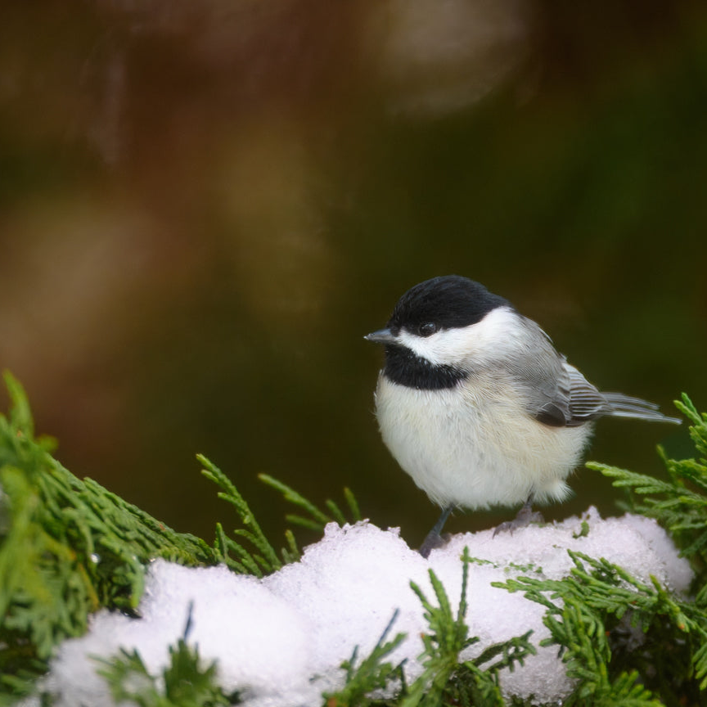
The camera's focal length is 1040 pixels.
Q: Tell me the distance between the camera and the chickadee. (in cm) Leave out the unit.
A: 29.9
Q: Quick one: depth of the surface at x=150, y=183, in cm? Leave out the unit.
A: 31.9
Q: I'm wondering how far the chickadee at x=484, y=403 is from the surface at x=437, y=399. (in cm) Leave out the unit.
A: 1.4
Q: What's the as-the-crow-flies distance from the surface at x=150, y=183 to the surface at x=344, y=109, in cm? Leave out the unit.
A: 6.4
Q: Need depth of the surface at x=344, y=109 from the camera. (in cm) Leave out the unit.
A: 32.3
